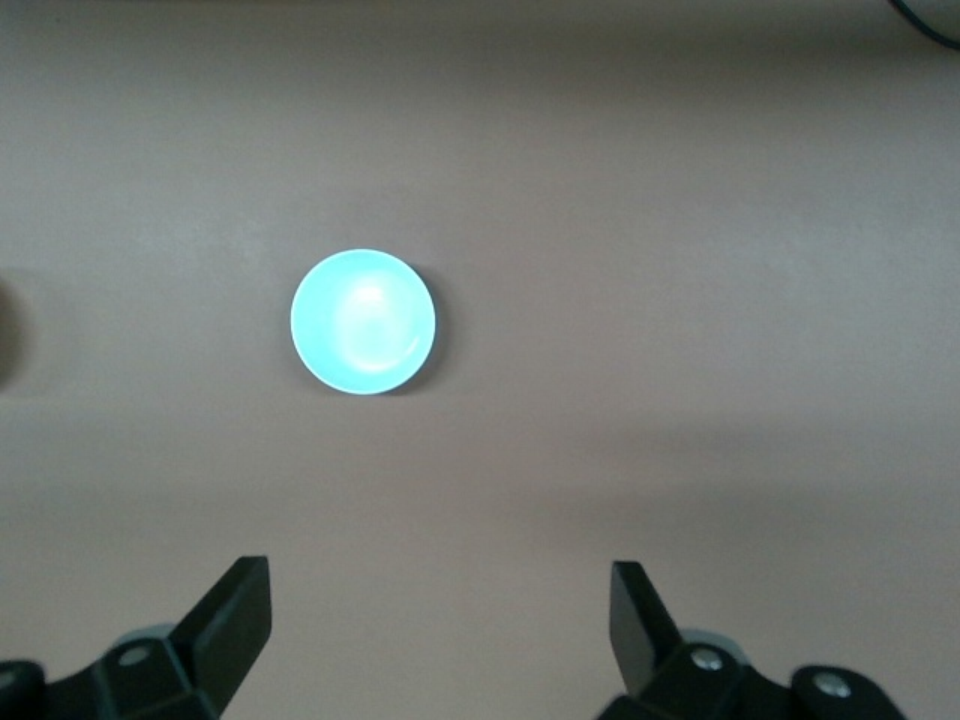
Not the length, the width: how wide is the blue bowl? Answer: Approx. 0.122 meters.
